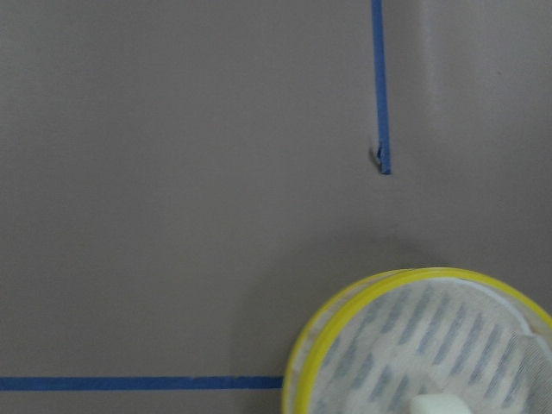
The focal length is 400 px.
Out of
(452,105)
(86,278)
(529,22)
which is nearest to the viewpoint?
(86,278)

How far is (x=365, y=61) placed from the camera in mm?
374

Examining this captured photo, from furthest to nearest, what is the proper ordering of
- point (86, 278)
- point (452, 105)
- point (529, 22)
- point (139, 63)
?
point (529, 22) > point (452, 105) > point (139, 63) > point (86, 278)

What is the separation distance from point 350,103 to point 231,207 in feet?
0.47

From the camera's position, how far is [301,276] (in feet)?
1.09

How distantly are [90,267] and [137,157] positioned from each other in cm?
9.7

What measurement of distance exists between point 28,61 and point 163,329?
253 millimetres

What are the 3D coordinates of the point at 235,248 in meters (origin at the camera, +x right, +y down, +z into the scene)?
(-0.034, 0.033, 0.332)

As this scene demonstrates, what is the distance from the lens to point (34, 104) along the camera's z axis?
0.34m

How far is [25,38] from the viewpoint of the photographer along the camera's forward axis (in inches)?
13.47

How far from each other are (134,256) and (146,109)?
4.93 inches

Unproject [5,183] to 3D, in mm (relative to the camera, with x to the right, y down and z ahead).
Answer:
(-219, -21, 323)

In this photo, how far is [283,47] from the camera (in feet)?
1.21

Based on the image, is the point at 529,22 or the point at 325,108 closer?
the point at 325,108

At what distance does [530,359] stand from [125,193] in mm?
347

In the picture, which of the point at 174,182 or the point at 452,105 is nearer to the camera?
the point at 174,182

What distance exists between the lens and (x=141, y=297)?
1.046ft

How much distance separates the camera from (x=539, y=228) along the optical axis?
36.2 centimetres

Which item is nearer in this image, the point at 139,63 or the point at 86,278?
the point at 86,278

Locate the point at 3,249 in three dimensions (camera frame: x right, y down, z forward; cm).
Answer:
(-21.4, 3.2, 31.4)

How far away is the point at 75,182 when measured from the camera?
1.078ft

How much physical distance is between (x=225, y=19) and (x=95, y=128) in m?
0.15

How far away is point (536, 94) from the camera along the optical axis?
0.39m
